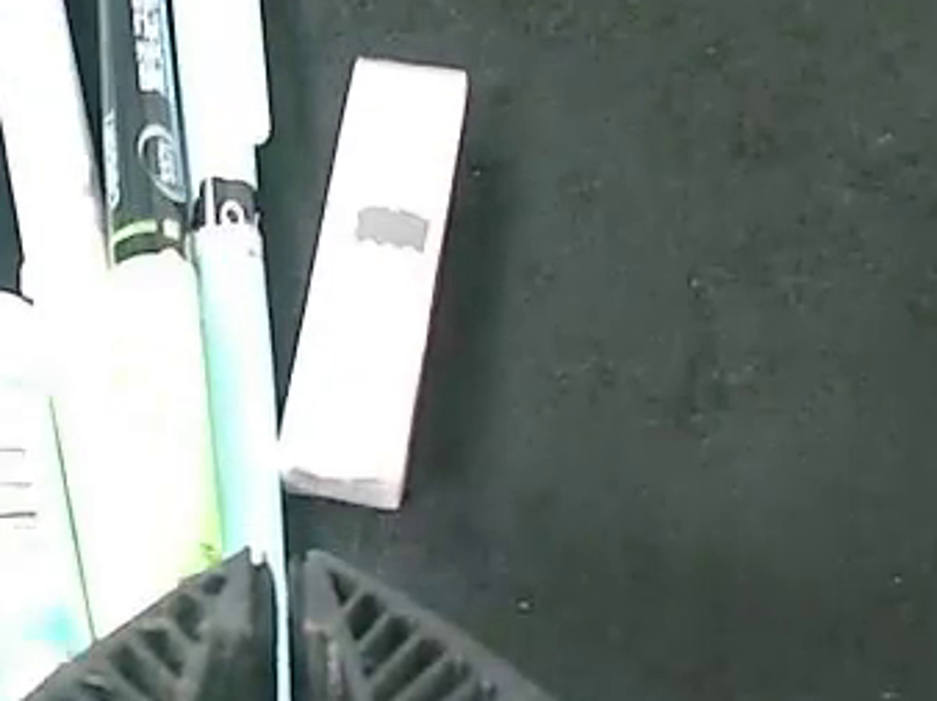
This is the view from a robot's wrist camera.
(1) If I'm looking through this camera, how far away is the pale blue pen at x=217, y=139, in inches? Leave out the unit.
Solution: 6.9
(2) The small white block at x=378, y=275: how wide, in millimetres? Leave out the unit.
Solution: 16
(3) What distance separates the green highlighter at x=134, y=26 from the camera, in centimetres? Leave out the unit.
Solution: 17.8
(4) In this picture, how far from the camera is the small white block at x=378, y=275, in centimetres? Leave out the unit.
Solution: 16.9
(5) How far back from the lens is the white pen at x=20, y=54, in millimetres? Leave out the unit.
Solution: 177
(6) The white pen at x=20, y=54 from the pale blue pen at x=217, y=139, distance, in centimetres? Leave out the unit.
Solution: 3.0
